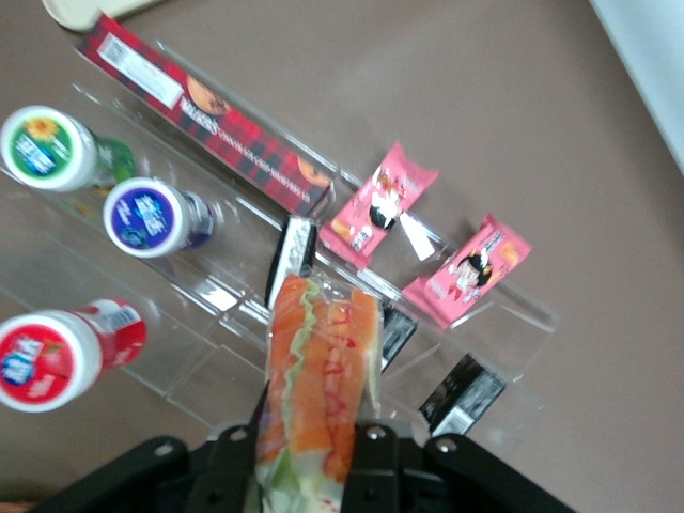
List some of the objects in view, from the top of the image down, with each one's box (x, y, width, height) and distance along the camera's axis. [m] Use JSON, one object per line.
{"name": "red plaid cookie box", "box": [78, 15, 253, 201], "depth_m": 0.341}
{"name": "clear plastic tray", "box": [0, 86, 558, 354], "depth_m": 0.457}
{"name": "pink snack packet", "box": [320, 142, 119, 127], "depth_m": 0.395}
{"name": "pink snack packet", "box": [403, 214, 128, 114], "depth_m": 0.398}

